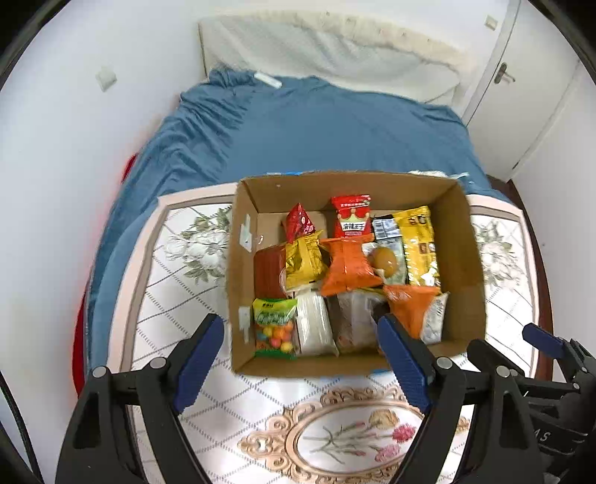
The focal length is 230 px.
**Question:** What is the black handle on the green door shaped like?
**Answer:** The door is white, not green; its handle is a lever.

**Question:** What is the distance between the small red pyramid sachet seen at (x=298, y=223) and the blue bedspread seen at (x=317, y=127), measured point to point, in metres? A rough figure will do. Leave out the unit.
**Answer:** 0.65

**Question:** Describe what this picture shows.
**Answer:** An open cardboard box full of colorful packets sits on a decorated white surface in front of a bed with blue covers. Two dark gripper arms with blue pads reach in from the bottom of the view. White walls and a white door are visible around the bed.

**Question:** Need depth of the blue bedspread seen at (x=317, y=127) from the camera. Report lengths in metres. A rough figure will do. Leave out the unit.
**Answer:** 0.80

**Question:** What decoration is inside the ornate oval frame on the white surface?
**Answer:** Flowers, including pink ones

